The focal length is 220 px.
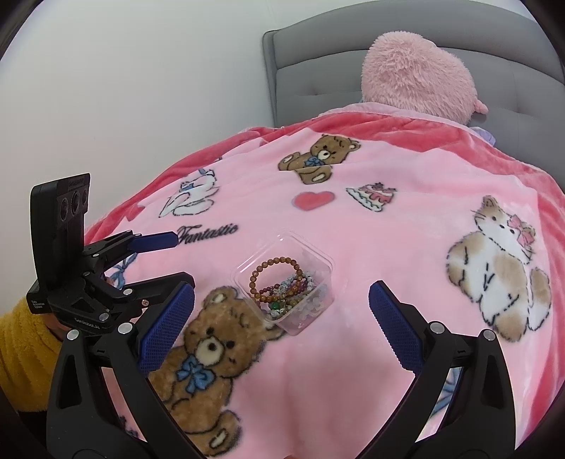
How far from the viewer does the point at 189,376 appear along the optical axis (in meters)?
0.203

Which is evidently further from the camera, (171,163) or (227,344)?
(171,163)

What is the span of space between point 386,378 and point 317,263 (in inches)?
7.29

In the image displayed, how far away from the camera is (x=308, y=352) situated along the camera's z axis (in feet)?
0.676

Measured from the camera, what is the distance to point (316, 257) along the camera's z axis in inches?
12.29

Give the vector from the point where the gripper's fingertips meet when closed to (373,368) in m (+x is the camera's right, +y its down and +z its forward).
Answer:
(0.091, 0.108, 0.037)

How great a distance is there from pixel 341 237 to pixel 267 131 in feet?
2.346

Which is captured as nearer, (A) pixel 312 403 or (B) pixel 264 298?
(A) pixel 312 403

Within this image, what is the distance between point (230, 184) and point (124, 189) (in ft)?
1.930

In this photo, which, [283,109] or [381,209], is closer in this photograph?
[381,209]

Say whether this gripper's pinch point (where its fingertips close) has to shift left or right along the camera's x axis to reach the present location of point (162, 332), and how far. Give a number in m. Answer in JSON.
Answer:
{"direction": "left", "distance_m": 0.048}

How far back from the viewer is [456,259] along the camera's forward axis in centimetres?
21.8

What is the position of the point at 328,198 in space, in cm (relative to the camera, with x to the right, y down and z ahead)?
(9.2, -4.8, 41.2)

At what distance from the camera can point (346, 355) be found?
18.9cm

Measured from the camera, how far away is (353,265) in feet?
0.922

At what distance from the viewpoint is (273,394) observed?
0.173m

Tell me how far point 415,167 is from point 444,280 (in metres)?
0.282

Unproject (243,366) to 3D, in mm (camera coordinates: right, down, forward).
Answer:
(-44, 165, 209)

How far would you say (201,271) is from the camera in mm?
355

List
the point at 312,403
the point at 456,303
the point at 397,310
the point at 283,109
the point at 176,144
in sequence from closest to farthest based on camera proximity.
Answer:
the point at 397,310 < the point at 312,403 < the point at 456,303 < the point at 176,144 < the point at 283,109

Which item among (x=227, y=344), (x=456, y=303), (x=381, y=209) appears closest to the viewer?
(x=456, y=303)

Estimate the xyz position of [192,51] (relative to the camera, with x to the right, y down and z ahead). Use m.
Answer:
(-0.426, -0.830, 0.740)

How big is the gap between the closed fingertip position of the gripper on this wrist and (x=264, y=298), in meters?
0.150

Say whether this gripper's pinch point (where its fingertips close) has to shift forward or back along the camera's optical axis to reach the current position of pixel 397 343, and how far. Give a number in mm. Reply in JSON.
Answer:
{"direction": "back", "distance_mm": 56}

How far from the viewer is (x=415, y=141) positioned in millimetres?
443

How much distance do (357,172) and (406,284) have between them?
0.988 feet

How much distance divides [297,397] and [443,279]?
0.708 feet
